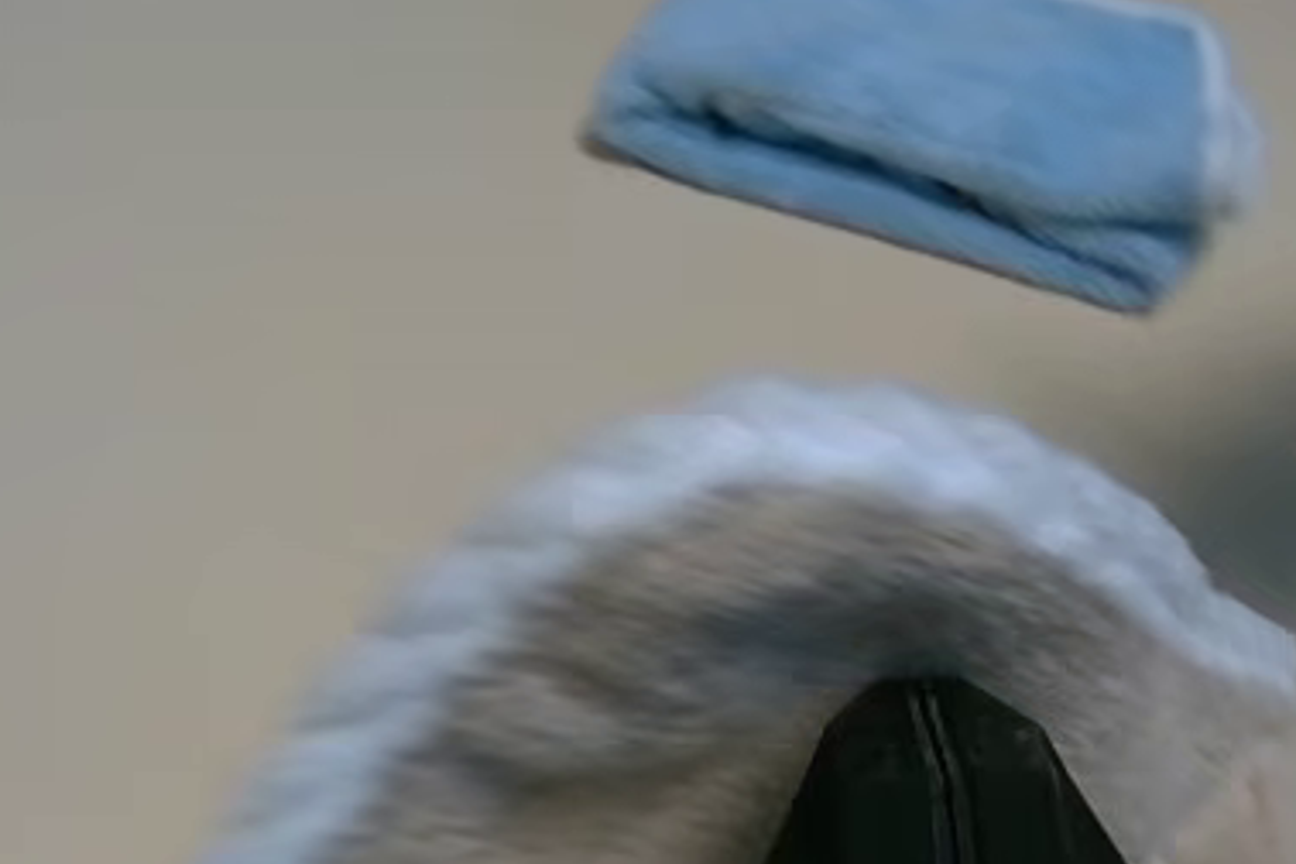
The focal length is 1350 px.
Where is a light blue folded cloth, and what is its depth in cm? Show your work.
Position in the image: (934, 90)
Edge pixels: (650, 14), (1249, 189)
Apparent span = √((1249 - 650)² + (189 - 14)²) = 624 px
True span ≈ 16.4 cm
Distance = focal length × true span / apparent span = 1350 × 16.4 / 624 = 35.5 cm
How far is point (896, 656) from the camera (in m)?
0.109
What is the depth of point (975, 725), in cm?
10.1
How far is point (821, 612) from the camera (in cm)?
10.0
